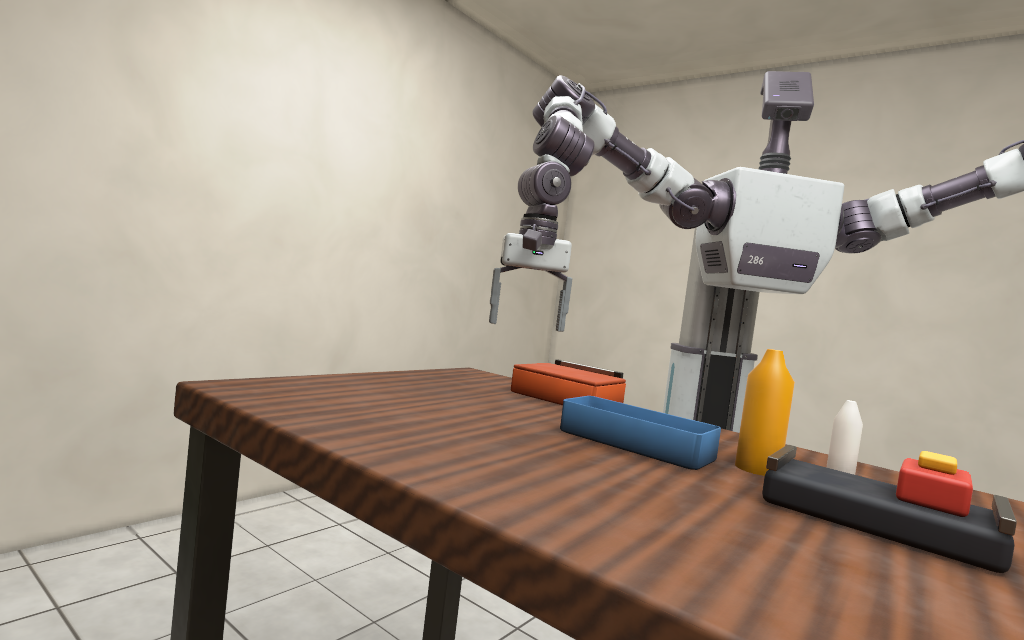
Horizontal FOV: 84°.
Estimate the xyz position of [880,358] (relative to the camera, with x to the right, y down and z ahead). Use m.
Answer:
(1.842, 0.192, 2.826)

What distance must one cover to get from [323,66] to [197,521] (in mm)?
2084

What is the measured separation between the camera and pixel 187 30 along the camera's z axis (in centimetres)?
198.2

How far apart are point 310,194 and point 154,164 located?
0.60 meters

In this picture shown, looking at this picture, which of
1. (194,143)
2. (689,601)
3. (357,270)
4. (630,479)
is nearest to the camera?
(689,601)

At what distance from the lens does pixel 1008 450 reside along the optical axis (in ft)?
8.27

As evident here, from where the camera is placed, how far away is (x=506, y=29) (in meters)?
3.12

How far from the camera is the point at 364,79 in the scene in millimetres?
2566

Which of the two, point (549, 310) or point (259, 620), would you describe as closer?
point (259, 620)

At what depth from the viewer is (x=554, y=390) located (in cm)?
109.7

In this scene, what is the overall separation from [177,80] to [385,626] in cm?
193.4

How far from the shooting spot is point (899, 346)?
2.78 meters

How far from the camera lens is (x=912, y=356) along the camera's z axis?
2747 mm

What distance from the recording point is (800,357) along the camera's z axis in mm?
3048

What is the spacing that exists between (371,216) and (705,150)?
203.6 cm

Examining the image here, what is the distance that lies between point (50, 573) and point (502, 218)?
8.514 ft

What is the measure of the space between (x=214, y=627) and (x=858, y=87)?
3478mm

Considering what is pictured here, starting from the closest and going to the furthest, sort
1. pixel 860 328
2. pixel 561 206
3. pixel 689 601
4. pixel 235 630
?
1. pixel 689 601
2. pixel 235 630
3. pixel 860 328
4. pixel 561 206

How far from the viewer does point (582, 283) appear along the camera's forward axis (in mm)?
3895

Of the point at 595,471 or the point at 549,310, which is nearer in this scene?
the point at 595,471

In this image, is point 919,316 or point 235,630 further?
point 919,316

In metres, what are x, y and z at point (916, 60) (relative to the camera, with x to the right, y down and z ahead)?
(1.987, -1.275, 2.777)

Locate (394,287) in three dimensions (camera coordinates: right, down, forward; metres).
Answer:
(-0.594, -0.164, 2.857)
